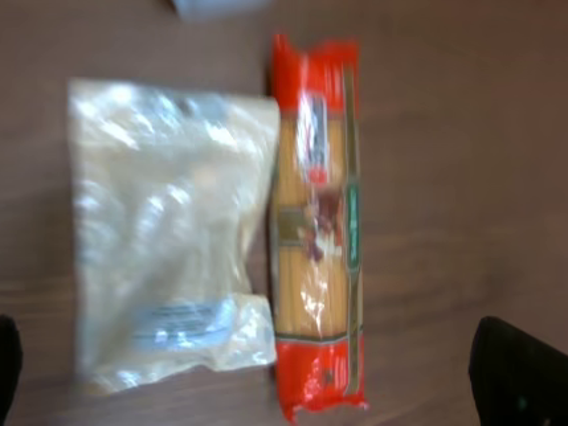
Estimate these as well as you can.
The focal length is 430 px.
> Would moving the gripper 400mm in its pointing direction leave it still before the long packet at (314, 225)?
no
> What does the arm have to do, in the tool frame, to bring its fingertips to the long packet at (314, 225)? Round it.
right by 6cm, down by 10cm, forward by 22cm
